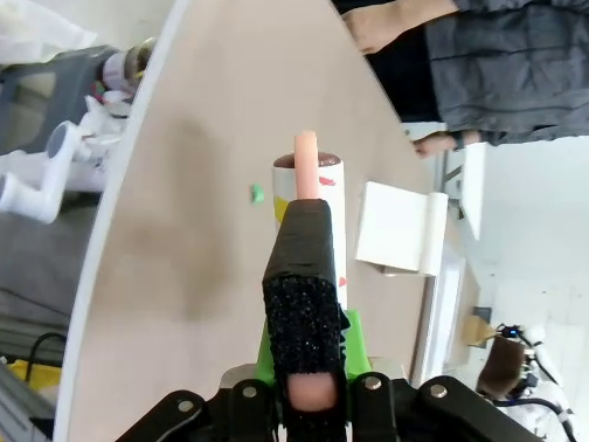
The image puts pixel column 310, row 159 at a depth of 172 millimetres.
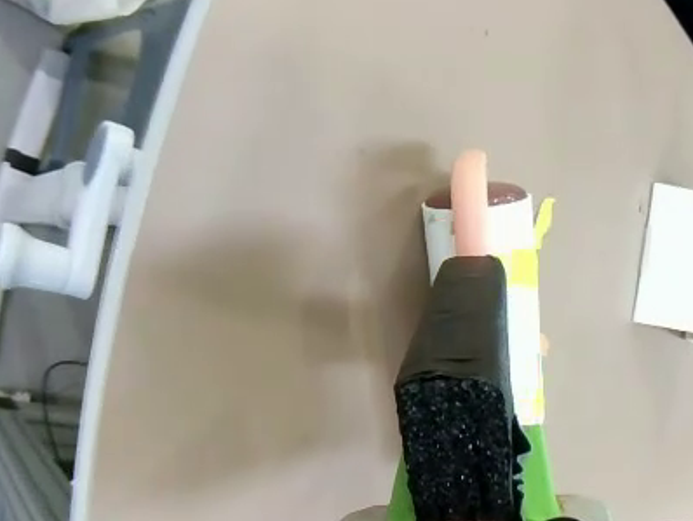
The image puts pixel column 359, row 65 at a depth of 229 millimetres.
